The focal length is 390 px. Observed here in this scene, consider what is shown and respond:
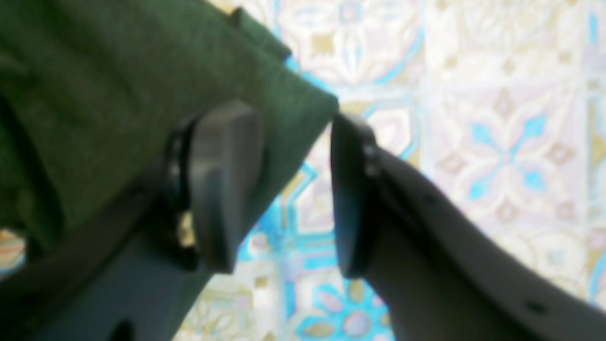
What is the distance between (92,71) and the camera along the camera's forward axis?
0.610 ft

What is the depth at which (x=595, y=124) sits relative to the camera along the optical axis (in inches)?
9.51

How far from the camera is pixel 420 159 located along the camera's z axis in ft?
0.757

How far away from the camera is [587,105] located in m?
0.240

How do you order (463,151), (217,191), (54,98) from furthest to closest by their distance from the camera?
(463,151) → (54,98) → (217,191)

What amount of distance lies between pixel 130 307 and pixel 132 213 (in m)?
0.018

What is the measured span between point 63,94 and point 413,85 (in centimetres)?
18.7

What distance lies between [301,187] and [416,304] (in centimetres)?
14.9

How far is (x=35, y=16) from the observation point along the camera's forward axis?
0.186 m

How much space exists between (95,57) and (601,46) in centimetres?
28.5

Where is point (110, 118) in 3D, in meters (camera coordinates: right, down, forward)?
(-0.095, -0.026, 0.187)

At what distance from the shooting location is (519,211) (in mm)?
240

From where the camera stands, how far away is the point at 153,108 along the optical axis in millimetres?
188

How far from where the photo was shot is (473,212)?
9.32 inches

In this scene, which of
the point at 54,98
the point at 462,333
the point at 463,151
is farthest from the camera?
the point at 463,151

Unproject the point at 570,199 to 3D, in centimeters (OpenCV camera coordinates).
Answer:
(15.9, 1.7, 24.3)

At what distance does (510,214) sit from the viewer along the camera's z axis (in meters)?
0.240

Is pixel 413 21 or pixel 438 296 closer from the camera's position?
pixel 438 296

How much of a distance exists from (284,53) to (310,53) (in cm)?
1.5

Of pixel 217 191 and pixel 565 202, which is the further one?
pixel 565 202

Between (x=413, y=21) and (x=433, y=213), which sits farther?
(x=413, y=21)

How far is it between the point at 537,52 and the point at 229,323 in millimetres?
238

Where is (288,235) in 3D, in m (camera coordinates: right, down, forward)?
(-0.009, 0.037, 0.225)
